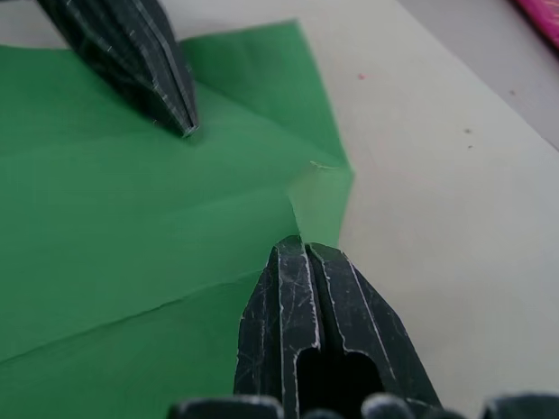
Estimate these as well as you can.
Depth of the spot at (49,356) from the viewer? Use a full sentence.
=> The distance between the lens and the spot at (49,356) is 8.7 centimeters.
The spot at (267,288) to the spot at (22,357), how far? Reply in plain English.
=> Straight-line distance, the spot at (267,288) to the spot at (22,357): 6.6 centimeters.
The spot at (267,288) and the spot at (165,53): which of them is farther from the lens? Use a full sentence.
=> Depth comparison of the spot at (267,288) and the spot at (165,53): the farther is the spot at (165,53).
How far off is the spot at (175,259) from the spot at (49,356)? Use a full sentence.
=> A straight line from the spot at (49,356) to the spot at (175,259) would be 3.8 centimeters long.
